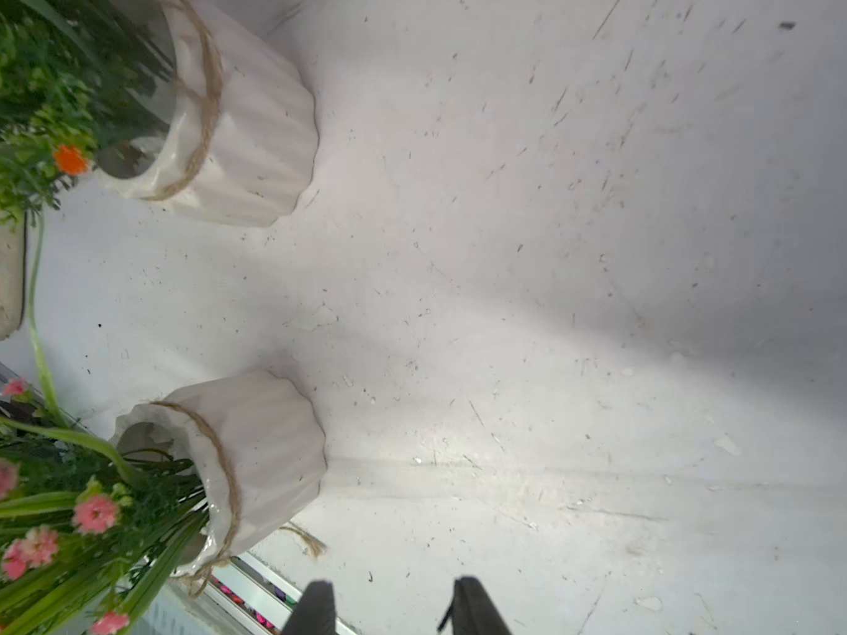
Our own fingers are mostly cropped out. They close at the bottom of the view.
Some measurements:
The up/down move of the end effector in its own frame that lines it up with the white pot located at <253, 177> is 73 mm up.
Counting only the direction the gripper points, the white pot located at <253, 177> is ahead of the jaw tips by 158 mm.
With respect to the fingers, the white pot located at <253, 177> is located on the left.
